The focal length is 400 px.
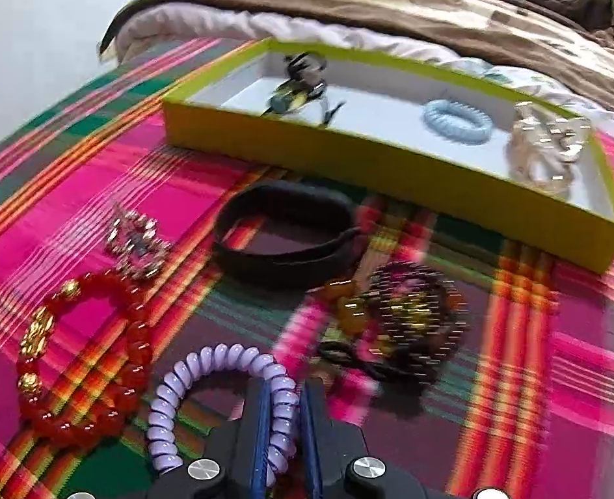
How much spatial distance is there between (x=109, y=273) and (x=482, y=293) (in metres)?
0.165

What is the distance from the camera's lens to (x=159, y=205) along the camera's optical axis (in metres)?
0.203

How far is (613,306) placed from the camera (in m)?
0.163

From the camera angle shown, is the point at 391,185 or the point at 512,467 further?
the point at 391,185

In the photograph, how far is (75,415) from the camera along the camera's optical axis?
0.387 feet

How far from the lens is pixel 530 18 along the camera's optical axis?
1305 mm

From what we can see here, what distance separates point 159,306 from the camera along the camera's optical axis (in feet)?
0.512

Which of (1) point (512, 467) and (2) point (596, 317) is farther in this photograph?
(2) point (596, 317)

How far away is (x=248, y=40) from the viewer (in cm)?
67.7

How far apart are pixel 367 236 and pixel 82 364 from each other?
0.453ft

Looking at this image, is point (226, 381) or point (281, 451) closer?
point (281, 451)

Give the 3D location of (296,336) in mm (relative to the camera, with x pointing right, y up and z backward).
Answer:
(-4, -33, -149)

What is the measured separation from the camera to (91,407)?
4.77 inches

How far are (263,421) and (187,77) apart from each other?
13.31 inches

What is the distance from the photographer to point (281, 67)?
13.04 inches

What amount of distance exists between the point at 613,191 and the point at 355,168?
0.160m

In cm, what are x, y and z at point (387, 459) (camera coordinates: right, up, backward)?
(2.7, -6.7, -11.5)
